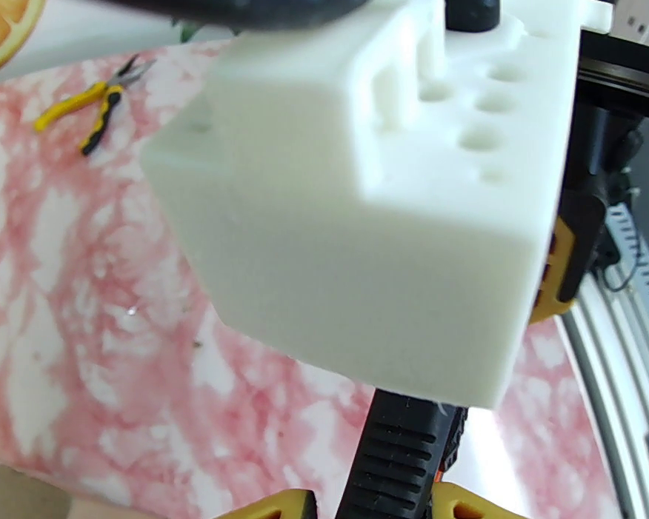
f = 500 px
1. From the camera, how far is the utility knife at pixel x=387, y=471, in centimetres? A rough figure will do. Reply in plain English.
Close to 7 cm.
2. How far into the scene is the surface at x=310, y=454, counting from the camera, in centimetres? A rough figure will do. Reply in plain English.
Its depth is about 33 cm.
3. Tell me how far into the scene the surface at x=374, y=447 sits, measured from the camera. (in centimetres) A rough figure will do. Reply in plain English.
I'd say 7 cm.
